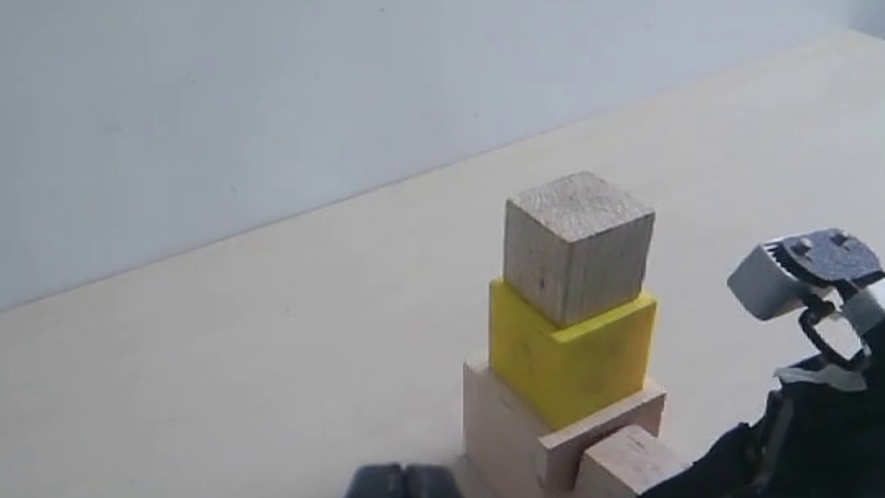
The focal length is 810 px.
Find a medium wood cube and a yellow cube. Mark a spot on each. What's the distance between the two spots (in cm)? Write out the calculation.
Medium wood cube: pixel (579, 246), depth ≈ 33.1 cm
Yellow cube: pixel (562, 355), depth ≈ 35.4 cm
Offset across the image ≈ 4.6 cm
Depth offset = 35.4 - 33.1 = 2.3 cm
Straight-line distance = √(offset across the image² + depth offset²) = √(4.6² + 2.3²) = 5.1 cm
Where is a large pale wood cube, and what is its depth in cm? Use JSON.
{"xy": [505, 447], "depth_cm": 41.6}
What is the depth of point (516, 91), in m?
0.728
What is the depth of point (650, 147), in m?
0.747
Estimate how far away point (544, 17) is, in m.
0.697
